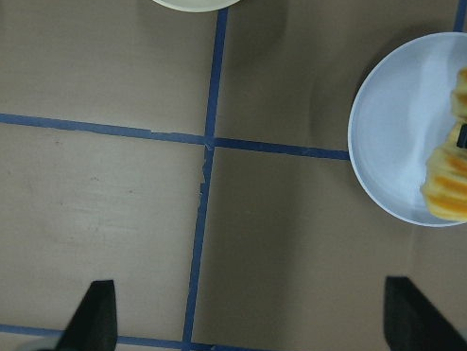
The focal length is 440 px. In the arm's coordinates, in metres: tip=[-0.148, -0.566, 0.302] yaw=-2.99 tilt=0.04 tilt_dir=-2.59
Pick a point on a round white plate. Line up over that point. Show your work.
Round white plate: pixel (401, 117)
Spot straight below the gripper: (217, 154)
Offset right in the picture ≈ 0.196 m
Offset up in the picture ≈ 0.034 m
Picture right, in the arm's axes = (cos(yaw), sin(yaw)) = (cos(-2.99), sin(-2.99)) = (-0.989, -0.151)
Picture up, in the arm's axes = (-sin(yaw), cos(yaw)) = (0.151, -0.989)
Move = offset right × picture right + offset up × picture up = 0.196 × (-0.989, -0.151) + 0.034 × (0.151, -0.989) = (-0.189, -0.063) m
Goal = tip + move = (-0.148, -0.566) + (-0.189, -0.063) = (-0.337, -0.629) m
Distance to move = √((-0.189)² + (-0.063)²) = 0.199 m
Lined up already (within 0.02 m)? 0.199 ≥ 0.02, so no
